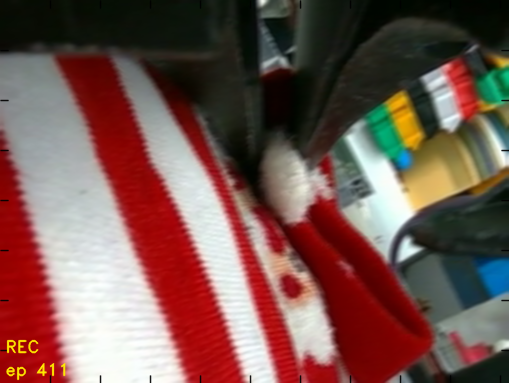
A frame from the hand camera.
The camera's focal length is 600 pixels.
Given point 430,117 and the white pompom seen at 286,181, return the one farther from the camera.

Point 430,117.

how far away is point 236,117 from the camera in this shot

Approximately 0.105 m.

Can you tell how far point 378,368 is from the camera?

Approximately 0.134 m.

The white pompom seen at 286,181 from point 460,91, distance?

Approximately 2.170 m.

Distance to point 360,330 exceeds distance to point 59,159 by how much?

Approximately 0.060 m.

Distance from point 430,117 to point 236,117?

Approximately 2.189 m.

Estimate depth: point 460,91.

Approximately 2.143 m.

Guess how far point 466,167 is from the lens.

Approximately 2.352 m.

